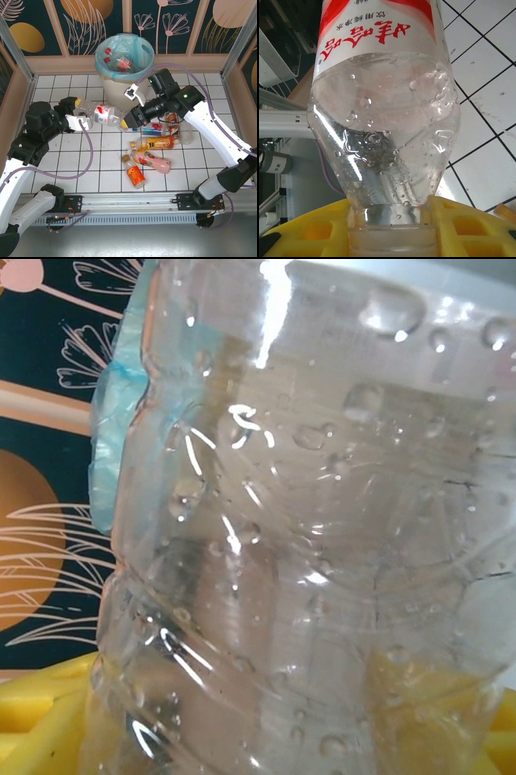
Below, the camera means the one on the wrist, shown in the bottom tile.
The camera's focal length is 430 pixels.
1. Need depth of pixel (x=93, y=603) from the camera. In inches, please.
~21.9 inches
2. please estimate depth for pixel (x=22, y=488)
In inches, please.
~20.2 inches
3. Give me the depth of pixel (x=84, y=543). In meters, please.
~0.551 meters
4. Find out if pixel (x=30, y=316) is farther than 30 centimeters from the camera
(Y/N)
Y
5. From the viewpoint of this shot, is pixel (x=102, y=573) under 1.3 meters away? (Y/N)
Y
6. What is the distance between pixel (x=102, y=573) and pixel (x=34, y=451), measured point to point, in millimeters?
~179 millimeters
